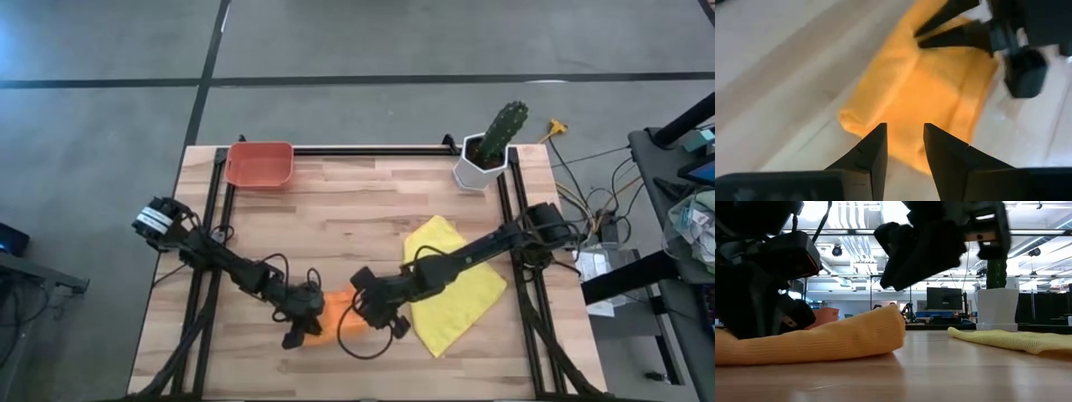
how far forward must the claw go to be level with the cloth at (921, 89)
0.094 m
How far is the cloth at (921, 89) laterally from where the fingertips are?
Right by 0.021 m
